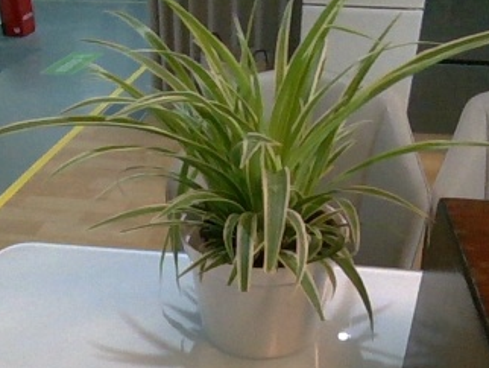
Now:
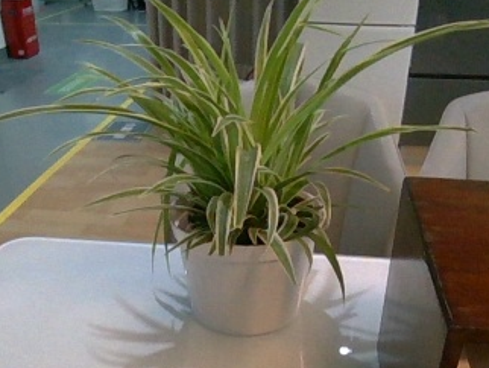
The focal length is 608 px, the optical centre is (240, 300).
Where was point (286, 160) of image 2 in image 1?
[307, 173]
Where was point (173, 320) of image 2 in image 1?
[183, 339]
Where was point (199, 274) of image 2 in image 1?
[213, 296]
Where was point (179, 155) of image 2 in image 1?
[192, 168]
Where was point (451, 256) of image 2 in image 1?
out of view
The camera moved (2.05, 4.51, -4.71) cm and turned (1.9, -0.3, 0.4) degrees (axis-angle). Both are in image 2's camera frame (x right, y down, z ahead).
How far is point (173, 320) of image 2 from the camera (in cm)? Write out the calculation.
In image 1: (183, 339)
Lens distortion: small
Corrected for the turn = (183, 339) rotated by (-1.9, 0.3, -0.4) degrees = (186, 360)
Shift in y = 360 - 320 = 40 px
Pixels from centre = 360 - 300 = 60 px
Depth = (focal length * move down - pixels from centre * move ahead) / shift = (608 * 4.51 - 60 * (-4.71)) / 40 = (2742.08 - (-282.6)) / 40 = 3024.68 / 40 = 75.6 cm
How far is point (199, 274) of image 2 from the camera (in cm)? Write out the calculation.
In image 1: (213, 296)
Lens distortion: small
Corrected for the turn = (213, 296) rotated by (-1.9, 0.3, -0.4) degrees = (216, 316)
Shift in y = 316 - 274 = 42 px
Pixels from centre = 316 - 300 = 16 px
Depth = (focal length * move down - pixels from centre * move ahead) / shift = (608 * 4.51 - 16 * (-4.71)) / 42 = (2742.08 - (-75.36)) / 42 = 2817.44 / 42 = 67.1 cm
